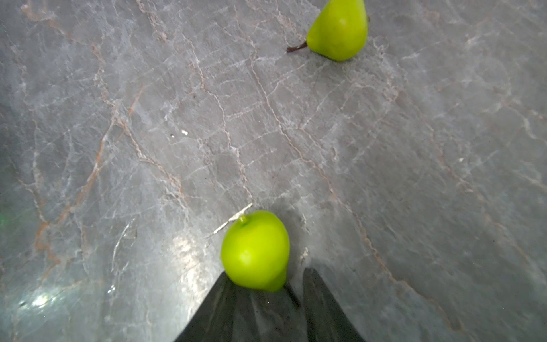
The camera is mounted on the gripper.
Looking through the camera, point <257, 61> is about 5.2 inches away.
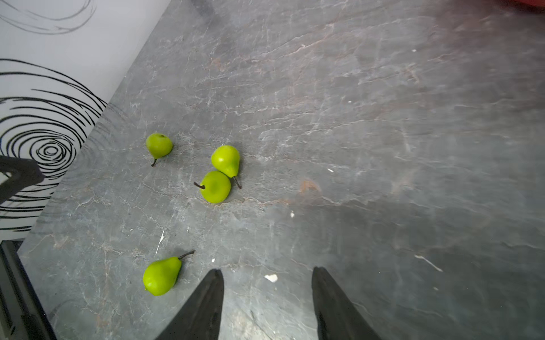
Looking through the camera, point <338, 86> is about 8.1 inches away.
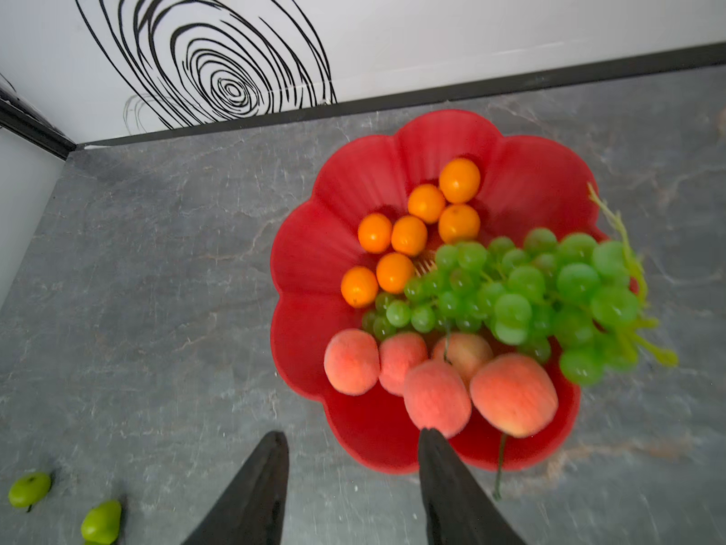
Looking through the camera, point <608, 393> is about 8.4 inches away.
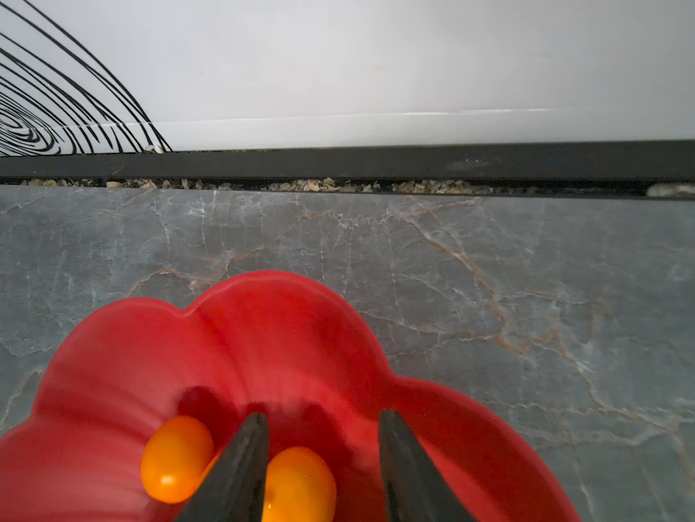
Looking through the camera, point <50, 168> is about 9.6 inches away.
